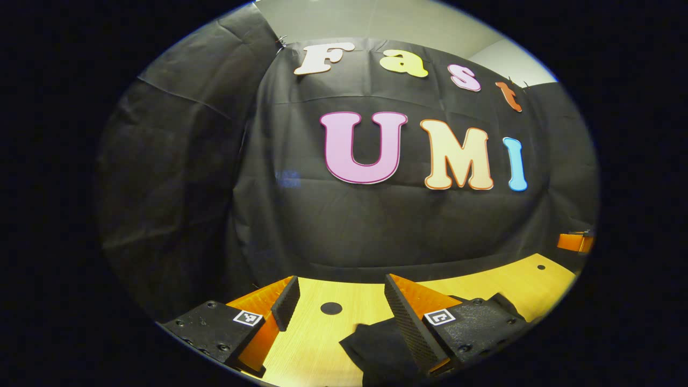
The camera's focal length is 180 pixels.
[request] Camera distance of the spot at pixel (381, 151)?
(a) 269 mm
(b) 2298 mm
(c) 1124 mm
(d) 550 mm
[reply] d
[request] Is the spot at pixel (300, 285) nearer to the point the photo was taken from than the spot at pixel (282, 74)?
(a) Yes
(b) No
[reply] a
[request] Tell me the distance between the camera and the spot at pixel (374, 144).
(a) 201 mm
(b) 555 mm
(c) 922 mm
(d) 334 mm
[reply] b
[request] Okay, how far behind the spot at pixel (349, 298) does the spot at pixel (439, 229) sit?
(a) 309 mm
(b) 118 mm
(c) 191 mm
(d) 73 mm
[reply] c
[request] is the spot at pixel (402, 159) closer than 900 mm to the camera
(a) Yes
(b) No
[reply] a
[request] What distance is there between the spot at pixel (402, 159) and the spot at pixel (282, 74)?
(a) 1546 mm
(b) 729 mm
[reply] b
